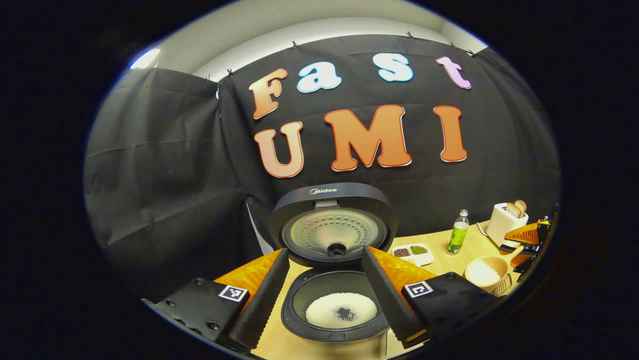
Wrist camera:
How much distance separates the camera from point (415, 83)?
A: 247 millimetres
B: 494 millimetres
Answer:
B: 494 millimetres
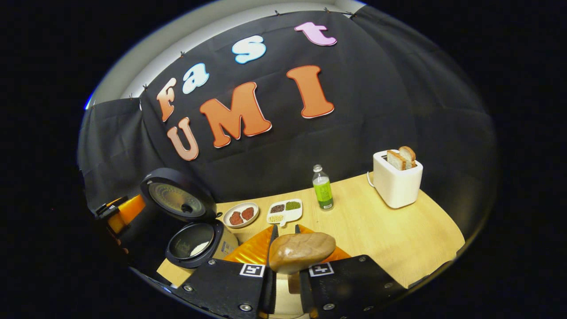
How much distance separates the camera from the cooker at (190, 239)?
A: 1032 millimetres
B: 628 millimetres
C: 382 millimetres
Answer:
C: 382 millimetres
